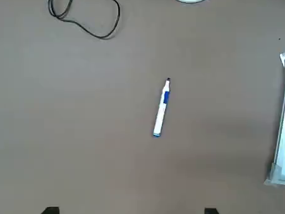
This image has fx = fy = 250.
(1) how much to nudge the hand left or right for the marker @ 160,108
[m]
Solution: right 0.034 m
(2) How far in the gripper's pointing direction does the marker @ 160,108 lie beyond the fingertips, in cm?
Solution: 41.5 cm
